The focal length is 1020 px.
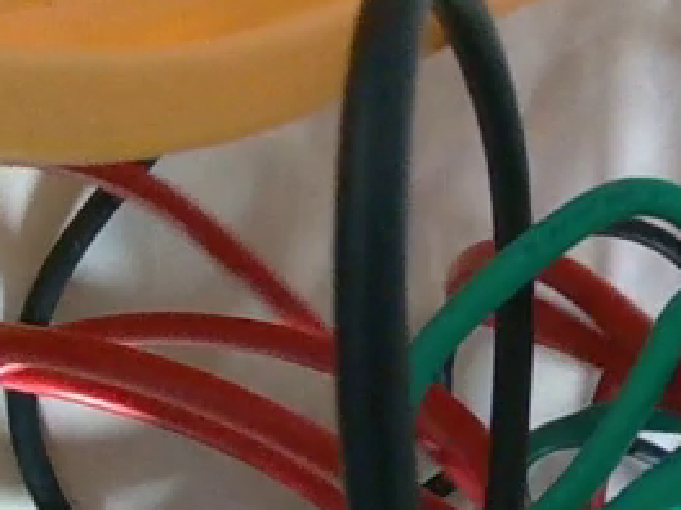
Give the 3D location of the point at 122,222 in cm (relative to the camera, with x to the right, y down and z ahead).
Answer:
(-2.5, -0.4, 12.5)

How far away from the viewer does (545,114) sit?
0.508ft

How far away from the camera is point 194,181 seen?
0.129 m

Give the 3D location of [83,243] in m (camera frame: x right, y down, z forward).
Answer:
(-0.029, -0.001, 0.121)

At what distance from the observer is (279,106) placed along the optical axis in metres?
0.064

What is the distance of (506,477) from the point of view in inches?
2.99

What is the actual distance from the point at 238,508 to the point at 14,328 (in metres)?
0.041

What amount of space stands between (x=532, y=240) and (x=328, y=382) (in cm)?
7.0

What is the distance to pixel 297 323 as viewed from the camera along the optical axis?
131mm

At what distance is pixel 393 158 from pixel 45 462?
8.5cm

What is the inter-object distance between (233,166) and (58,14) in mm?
28

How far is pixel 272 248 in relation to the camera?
13.3 centimetres

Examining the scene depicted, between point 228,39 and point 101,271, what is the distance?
0.217 ft

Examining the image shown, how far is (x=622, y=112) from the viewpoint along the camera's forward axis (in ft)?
0.532

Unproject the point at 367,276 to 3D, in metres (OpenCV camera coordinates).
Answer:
(0.001, 0.001, 0.043)

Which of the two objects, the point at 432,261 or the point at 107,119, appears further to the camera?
the point at 432,261

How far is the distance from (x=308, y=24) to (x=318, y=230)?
7.3 centimetres

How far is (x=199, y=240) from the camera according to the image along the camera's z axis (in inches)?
4.96

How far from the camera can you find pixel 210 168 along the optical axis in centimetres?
13.0
